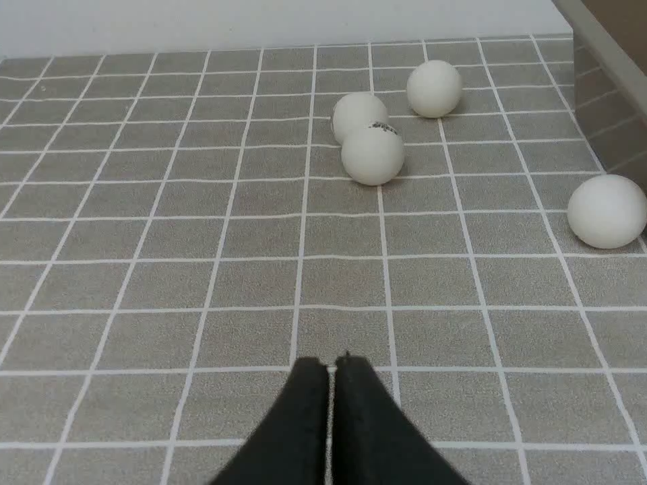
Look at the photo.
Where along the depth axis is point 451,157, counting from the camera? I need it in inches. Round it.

~17 in

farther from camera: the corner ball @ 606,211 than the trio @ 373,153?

no

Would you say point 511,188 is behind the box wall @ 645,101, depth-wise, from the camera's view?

yes

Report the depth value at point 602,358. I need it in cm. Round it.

~29 cm

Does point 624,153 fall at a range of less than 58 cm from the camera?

yes

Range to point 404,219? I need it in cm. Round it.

~37 cm

